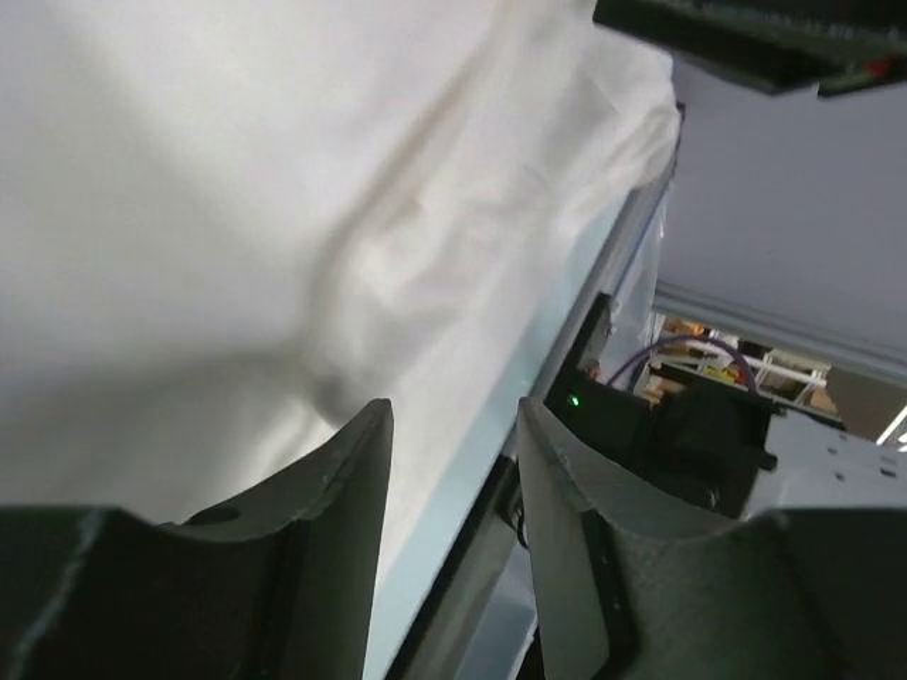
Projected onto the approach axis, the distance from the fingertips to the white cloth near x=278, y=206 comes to 1.9 cm.
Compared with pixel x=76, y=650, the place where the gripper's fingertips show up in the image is higher.
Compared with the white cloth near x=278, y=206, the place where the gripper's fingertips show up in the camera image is lower.
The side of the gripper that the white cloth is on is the left.
